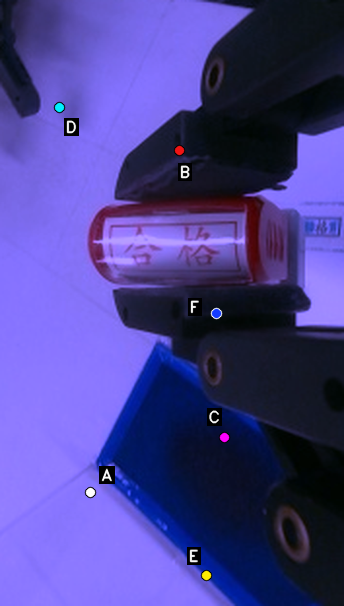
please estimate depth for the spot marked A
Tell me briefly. About 26.9 centimeters from the camera.
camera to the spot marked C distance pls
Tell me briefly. Around 21.2 centimeters.
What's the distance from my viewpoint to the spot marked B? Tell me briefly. Close to 8.0 centimeters.
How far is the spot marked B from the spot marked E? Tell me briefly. Somewhere around 20.7 centimeters.
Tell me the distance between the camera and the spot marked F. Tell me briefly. Estimated at 8.5 centimeters.
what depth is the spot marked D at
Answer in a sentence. I'd estimate 30.6 centimeters.
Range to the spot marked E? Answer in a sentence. It's roughly 21.0 centimeters from the lens.
